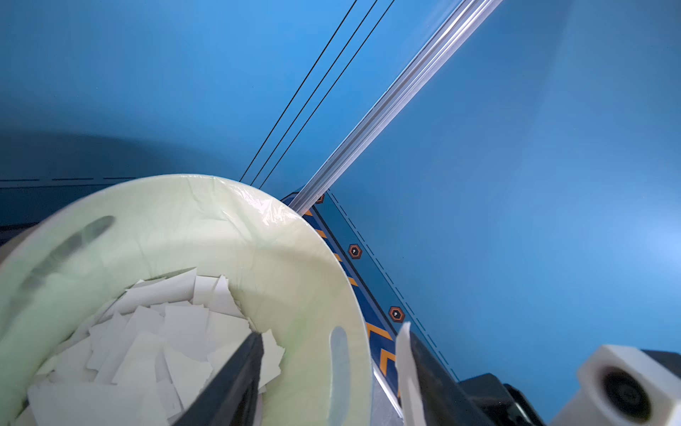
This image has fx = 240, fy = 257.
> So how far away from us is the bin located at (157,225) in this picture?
The bin located at (157,225) appears at a camera distance of 0.236 m.
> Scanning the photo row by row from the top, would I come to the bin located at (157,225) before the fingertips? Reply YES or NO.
YES.
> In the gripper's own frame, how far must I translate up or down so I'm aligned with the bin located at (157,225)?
For the arm to point straight at the bin located at (157,225), its up/down shift in gripper coordinates is 0.032 m down.
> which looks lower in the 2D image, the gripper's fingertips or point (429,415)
Point (429,415) is lower in the 2D image.
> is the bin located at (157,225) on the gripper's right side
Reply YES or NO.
NO
